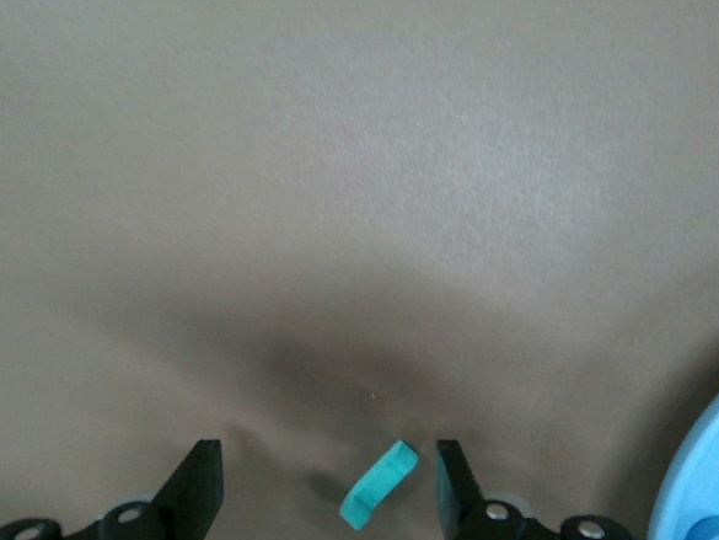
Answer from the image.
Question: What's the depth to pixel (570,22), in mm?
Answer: That's 157 millimeters.

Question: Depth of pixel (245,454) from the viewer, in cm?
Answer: Depth: 17.5 centimeters.

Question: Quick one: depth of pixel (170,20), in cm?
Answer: Estimated at 16.7 centimeters.

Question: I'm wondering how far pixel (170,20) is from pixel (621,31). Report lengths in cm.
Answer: approx 15.3 centimeters

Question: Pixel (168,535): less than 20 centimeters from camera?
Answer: Yes

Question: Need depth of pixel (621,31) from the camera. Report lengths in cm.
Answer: The camera is 15.6 centimeters from pixel (621,31).

